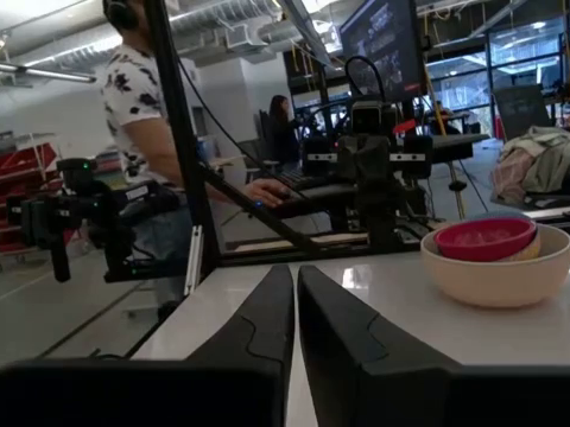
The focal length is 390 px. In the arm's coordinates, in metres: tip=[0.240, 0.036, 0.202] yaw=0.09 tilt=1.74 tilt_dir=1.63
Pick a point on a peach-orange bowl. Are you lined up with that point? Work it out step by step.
Peach-orange bowl: at (512, 284)
Where the gripper would land, going straight down: below the image
Gap right in the image: about 0.253 m
Gap up in the image: about 0.311 m
Image right, in the arm's axes = (cos(yaw), sin(yaw)) = (cos(0.09), sin(0.09)) = (0.996, 0.090)
Image up, in the arm's axes = (-sin(yaw), cos(yaw)) = (-0.090, 0.996)
Move = gap right * image right + gap up * image up = 0.253 * (0.996, 0.090) + 0.311 * (-0.090, 0.996) = (0.224, 0.333) m
Target = tip + move = (0.240, 0.036) + (0.224, 0.333) = (0.464, 0.369) m
Length of the move = sqrt(0.224^2 + 0.333^2) = 0.401 m
Lined up (within 0.02 m)? 0.401 >= 0.02, so no
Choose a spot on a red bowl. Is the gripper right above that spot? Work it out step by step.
Red bowl: at (494, 247)
Where the gripper would land, going straight down: below the image
Gap right in the image: about 0.251 m
Gap up in the image: about 0.338 m
Image right, in the arm's axes = (cos(yaw), sin(yaw)) = (cos(0.09), sin(0.09)) = (0.996, 0.090)
Image up, in the arm's axes = (-sin(yaw), cos(yaw)) = (-0.090, 0.996)
Move = gap right * image right + gap up * image up = 0.251 * (0.996, 0.090) + 0.338 * (-0.090, 0.996) = (0.220, 0.359) m
Target = tip + move = (0.240, 0.036) + (0.220, 0.359) = (0.460, 0.395) m
Length of the move = sqrt(0.220^2 + 0.359^2) = 0.421 m
Lined up (within 0.02 m)? 0.421 >= 0.02, so no
